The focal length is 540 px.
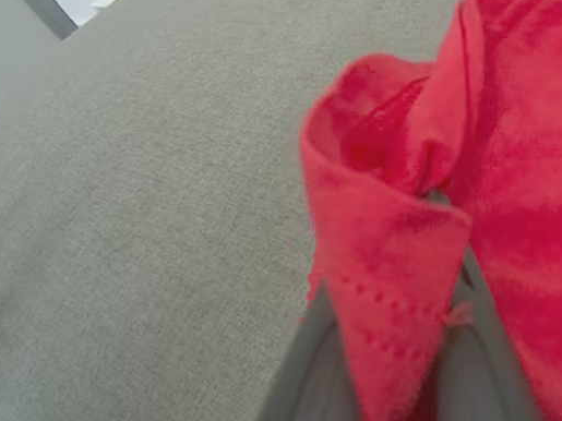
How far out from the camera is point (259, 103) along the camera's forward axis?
30.3 cm

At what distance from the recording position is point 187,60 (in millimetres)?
391

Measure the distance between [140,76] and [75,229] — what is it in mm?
138

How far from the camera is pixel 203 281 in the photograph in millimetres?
243

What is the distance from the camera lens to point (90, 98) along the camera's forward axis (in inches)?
17.09

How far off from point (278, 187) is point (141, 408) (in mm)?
104

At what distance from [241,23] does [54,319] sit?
22.2 cm

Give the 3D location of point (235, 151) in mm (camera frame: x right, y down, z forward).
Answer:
(-22, -31, 287)

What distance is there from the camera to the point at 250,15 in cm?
39.3

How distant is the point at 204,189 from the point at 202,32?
182mm

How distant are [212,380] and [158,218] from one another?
0.335 ft

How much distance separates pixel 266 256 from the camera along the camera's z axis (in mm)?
230

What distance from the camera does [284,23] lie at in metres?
0.355

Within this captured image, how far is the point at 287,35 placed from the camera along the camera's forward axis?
342mm

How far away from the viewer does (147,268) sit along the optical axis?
27.0 cm

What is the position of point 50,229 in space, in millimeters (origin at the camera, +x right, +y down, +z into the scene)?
(-126, 10, 344)

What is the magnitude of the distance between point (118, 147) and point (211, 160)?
0.090 metres

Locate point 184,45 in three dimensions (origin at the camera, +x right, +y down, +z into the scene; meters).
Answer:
(-0.067, -0.121, 0.414)
